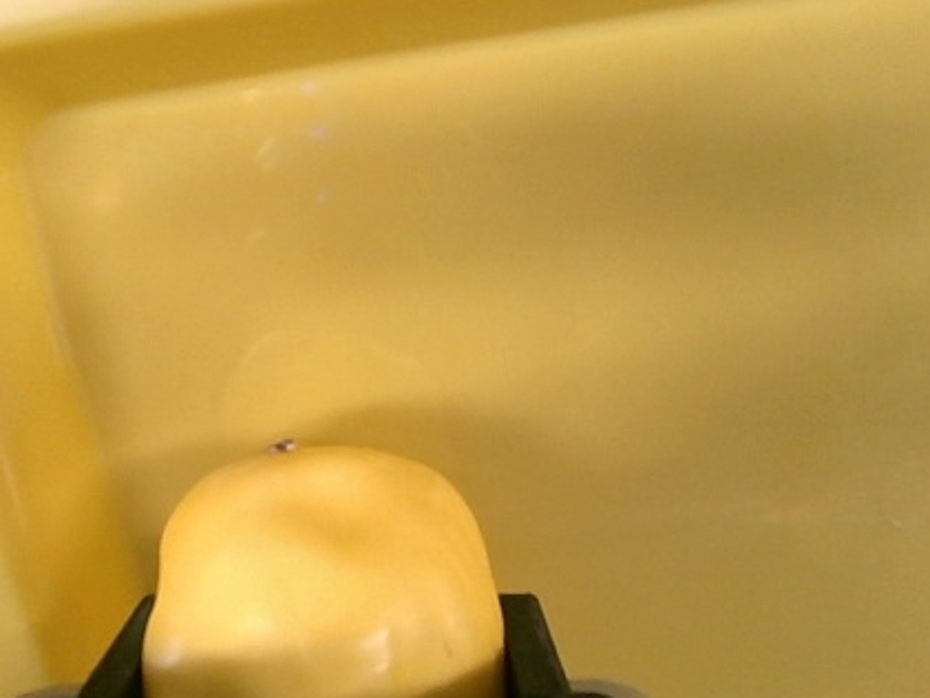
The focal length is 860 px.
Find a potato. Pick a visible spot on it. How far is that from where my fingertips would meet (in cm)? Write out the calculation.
Where the fingertips would meet: at (341, 673), depth ≈ 16.4 cm
Potato: at (316, 628), depth ≈ 12.9 cm
Forward = object depth - fingertip depth = 12.9 - 16.4 = -3.5 cm
Right of the fingertips ≈ -0.2 cm
Down from the fingertips ≈ -2.0 cm
Distance = √(forward² + right² + down²) = √((-3.5)² + (-0.2)² + (-2.0)²) = 4.0 cm
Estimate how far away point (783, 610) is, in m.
0.192
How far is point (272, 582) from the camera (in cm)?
13.2
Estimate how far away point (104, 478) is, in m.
0.170
